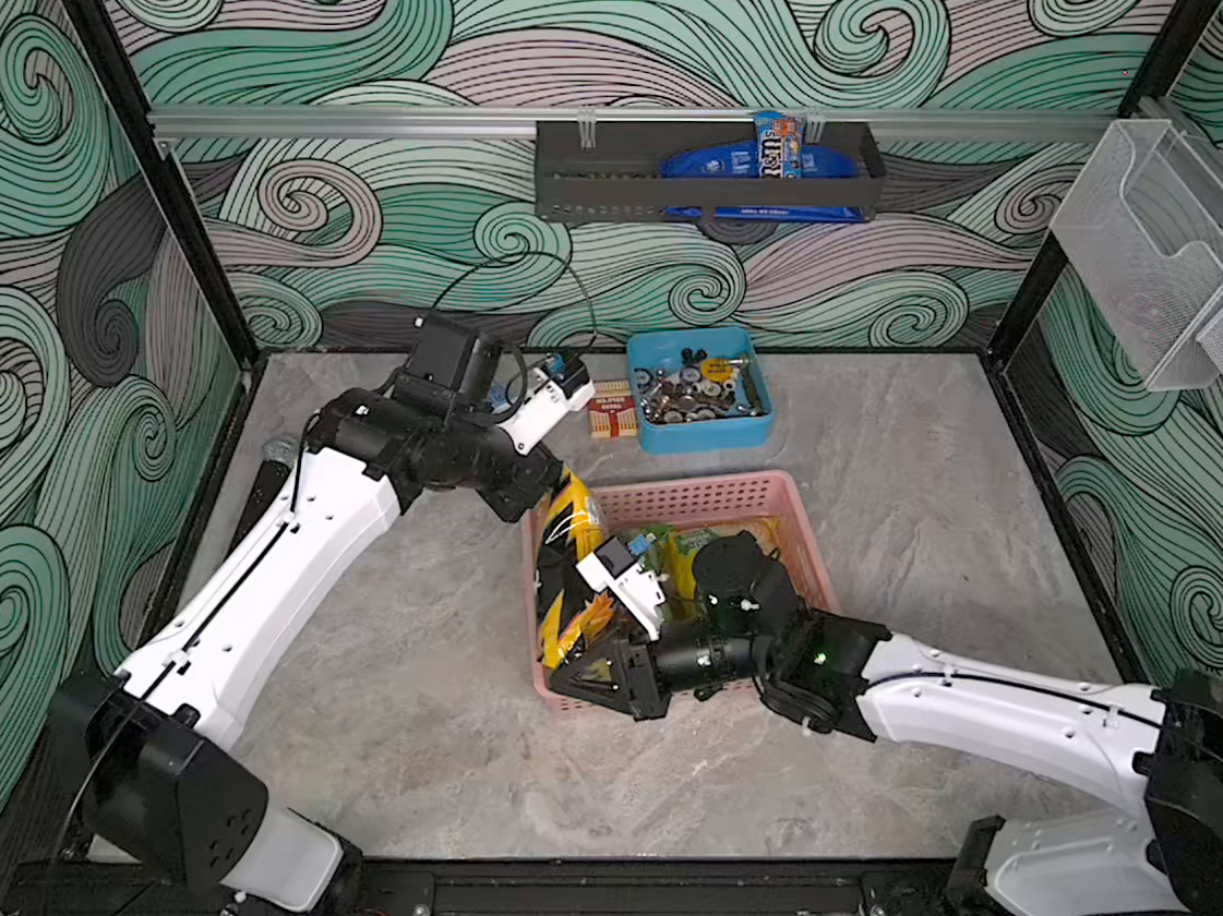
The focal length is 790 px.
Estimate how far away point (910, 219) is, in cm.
110.3
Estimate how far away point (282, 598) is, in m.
0.458
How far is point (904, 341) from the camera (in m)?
1.270
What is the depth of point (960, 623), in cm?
94.9
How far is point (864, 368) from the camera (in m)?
1.219
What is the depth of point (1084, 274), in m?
0.927
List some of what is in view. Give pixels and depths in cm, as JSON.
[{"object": "black metal frame post", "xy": [188, 204], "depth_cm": 106.2}, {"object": "blue snack package on shelf", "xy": [778, 151], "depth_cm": 91.5}, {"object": "assorted small parts in tray", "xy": [702, 389], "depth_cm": 117.4}]
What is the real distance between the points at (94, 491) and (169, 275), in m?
0.319
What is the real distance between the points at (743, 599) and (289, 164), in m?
0.815
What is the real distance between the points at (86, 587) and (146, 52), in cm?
61.7
